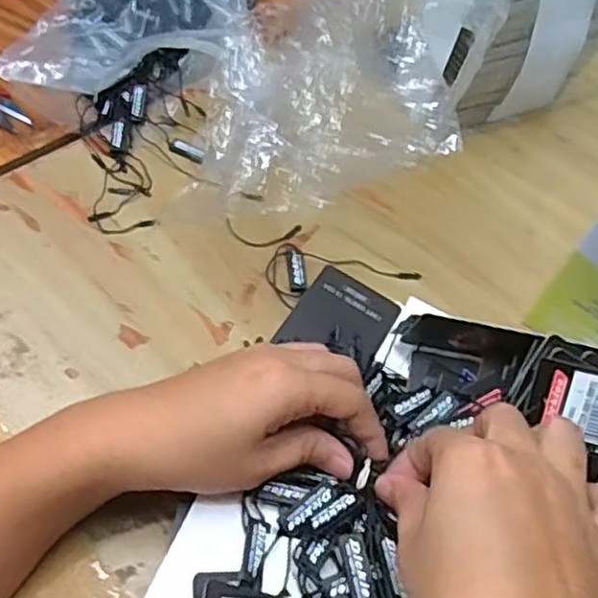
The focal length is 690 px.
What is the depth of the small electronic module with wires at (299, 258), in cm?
40.1
